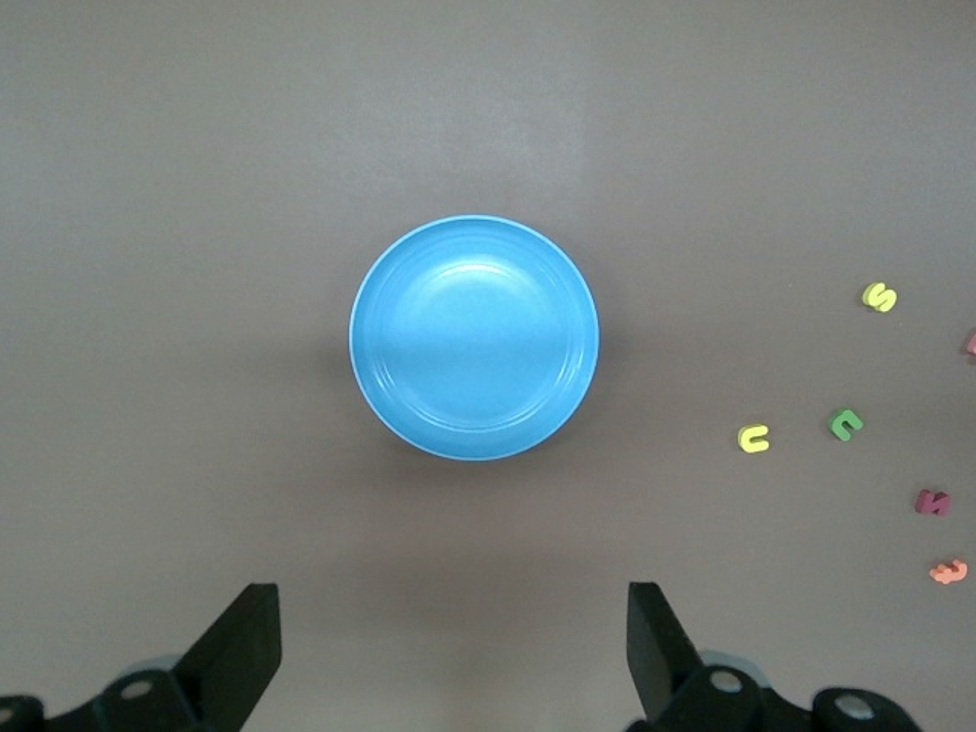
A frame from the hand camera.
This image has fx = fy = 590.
Q1. Teleop check — nudging the hand 65 cm forward, would it still be short of the blue plate near (476, 331)? Yes or no?
A1. no

Q2. Hey, is the hand aimed at the blue plate near (476, 331) to within about 4.1 cm? Yes or no?
A2. no

